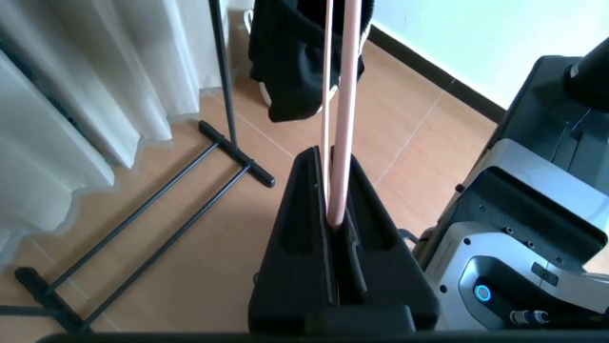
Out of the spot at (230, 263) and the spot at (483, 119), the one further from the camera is the spot at (483, 119).
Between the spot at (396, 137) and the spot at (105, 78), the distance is 1.1m.
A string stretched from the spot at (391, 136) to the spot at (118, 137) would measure 1.0m.
